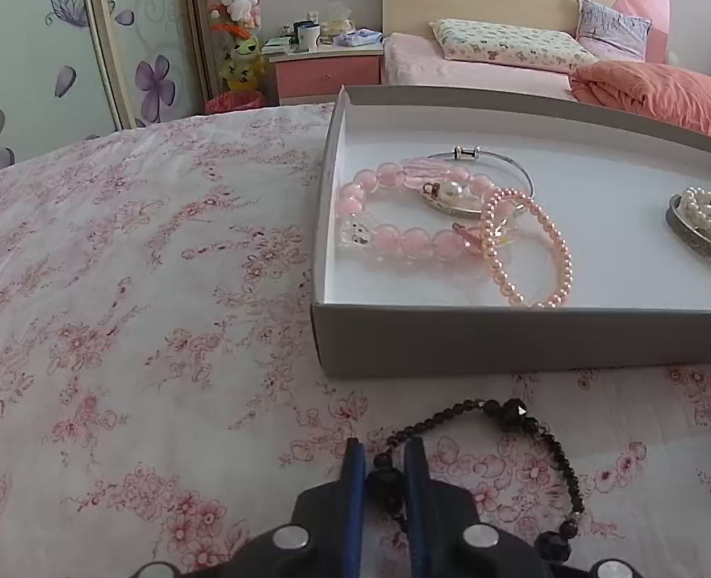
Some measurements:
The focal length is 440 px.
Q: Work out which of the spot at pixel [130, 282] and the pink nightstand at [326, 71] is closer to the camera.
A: spot at pixel [130, 282]
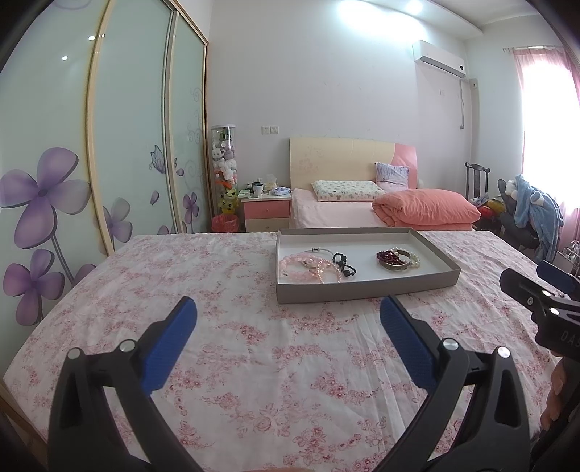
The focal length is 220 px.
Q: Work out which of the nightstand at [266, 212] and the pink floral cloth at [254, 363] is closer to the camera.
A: pink floral cloth
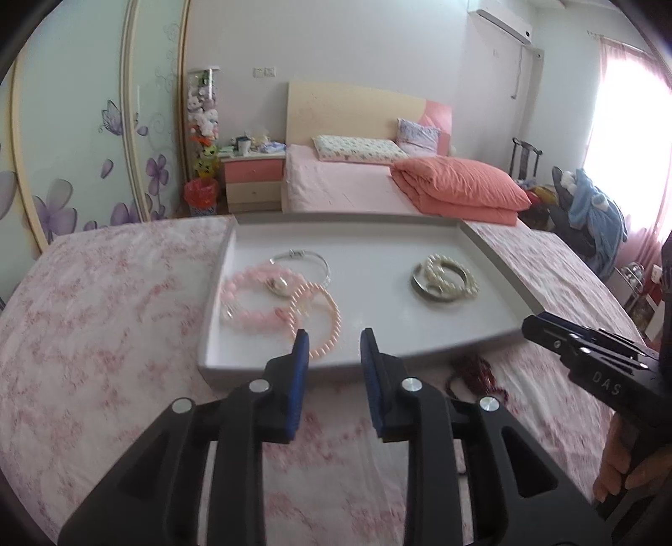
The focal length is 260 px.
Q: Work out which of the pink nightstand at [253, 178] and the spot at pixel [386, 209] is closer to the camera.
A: spot at pixel [386, 209]
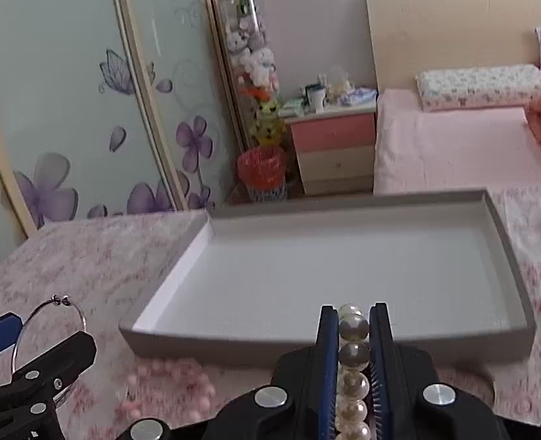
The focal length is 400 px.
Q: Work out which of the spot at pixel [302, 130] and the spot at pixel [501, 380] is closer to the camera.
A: spot at pixel [501, 380]
